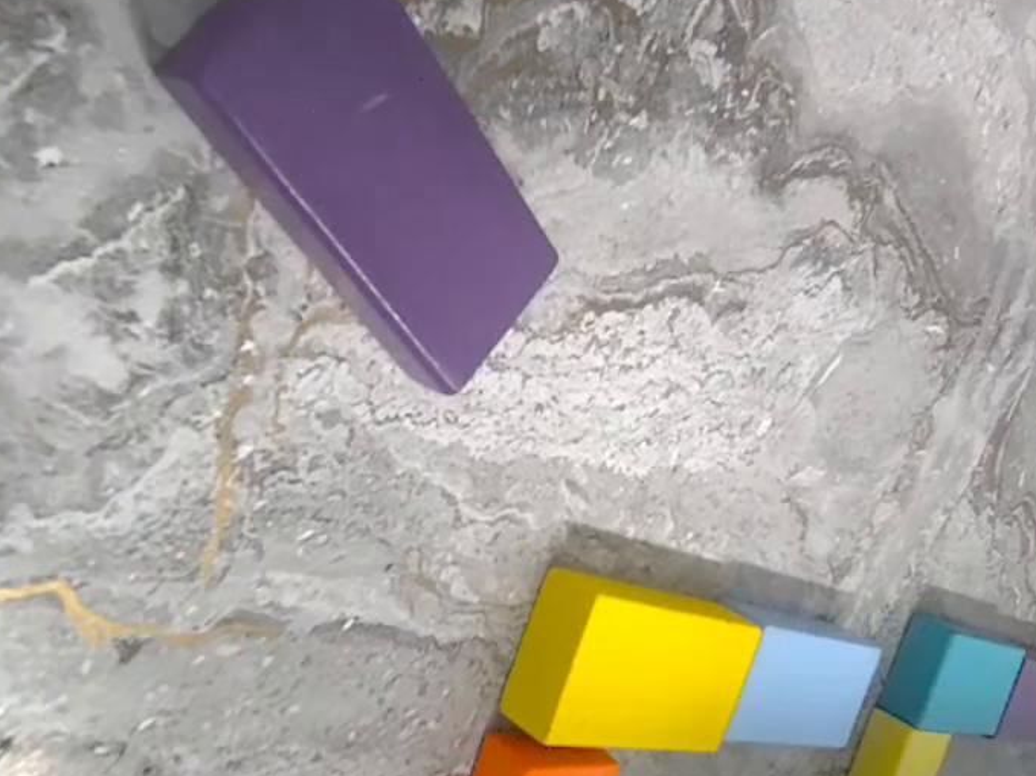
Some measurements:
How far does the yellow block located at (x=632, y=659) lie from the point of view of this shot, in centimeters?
20.6 cm, roughly.

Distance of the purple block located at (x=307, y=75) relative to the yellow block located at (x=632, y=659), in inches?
About 4.9 in, straight-line.

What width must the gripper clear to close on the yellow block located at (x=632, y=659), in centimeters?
Roughly 3.2 cm.

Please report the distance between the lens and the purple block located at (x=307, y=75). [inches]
Roughly 5.2 in from the viewpoint.

